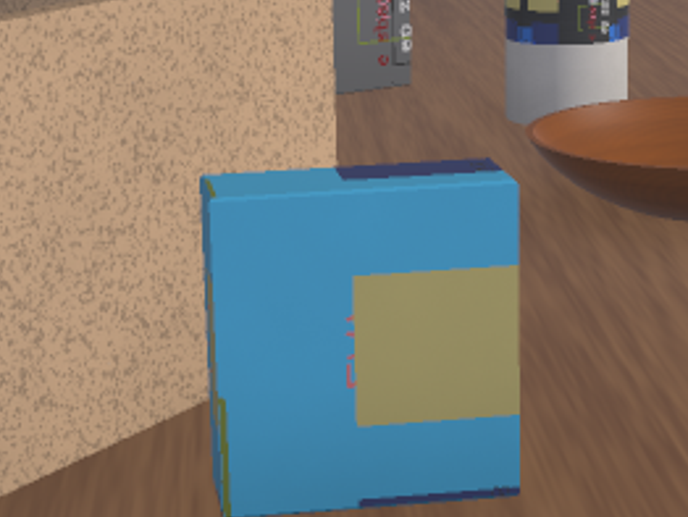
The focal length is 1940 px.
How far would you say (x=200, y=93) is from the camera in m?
0.542

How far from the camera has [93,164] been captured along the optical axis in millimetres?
508

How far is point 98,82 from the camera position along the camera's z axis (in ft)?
1.659

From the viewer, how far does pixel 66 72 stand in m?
0.495

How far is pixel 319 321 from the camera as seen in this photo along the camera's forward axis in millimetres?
466

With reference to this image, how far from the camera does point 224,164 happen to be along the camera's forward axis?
55.6cm

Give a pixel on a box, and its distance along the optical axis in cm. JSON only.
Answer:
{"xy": [361, 337], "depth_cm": 46.9}

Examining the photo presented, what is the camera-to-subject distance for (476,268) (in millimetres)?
469

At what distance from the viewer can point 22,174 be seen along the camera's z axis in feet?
1.594
